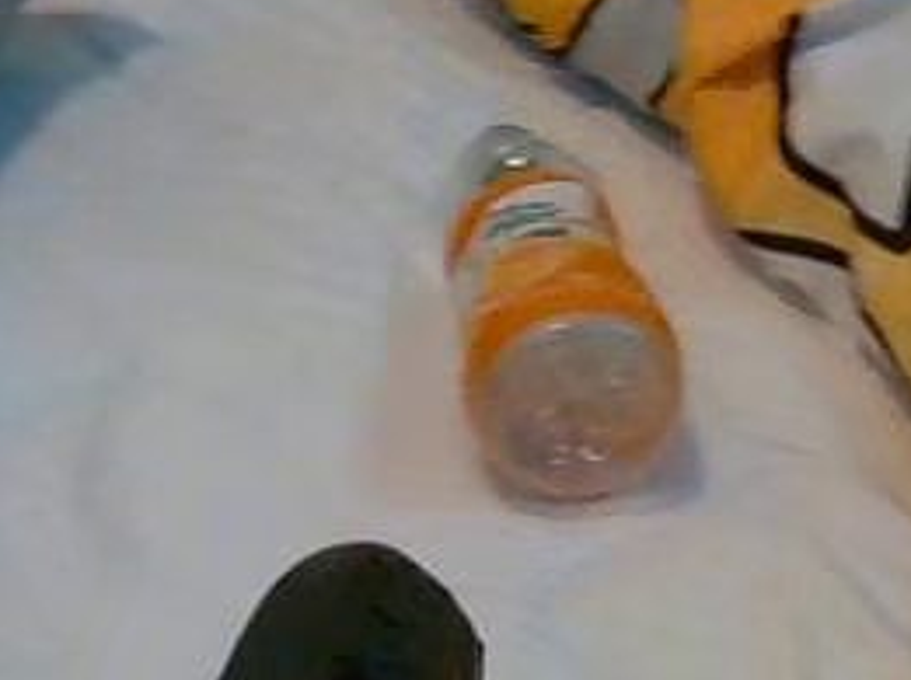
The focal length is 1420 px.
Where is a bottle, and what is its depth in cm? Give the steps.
Location: (556, 346)
Opposite edges: (460, 325), (657, 301)
Apparent span = sqrt((657 - 460)^2 + (325 - 301)^2) = 198 px
Physical span ≈ 5.3 cm
Distance from the camera = focal length * physical span / apparent span = 1420 * 5.3 / 198 = 38.0 cm
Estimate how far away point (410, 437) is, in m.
0.401
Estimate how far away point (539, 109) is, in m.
0.537
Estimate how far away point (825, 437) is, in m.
0.399
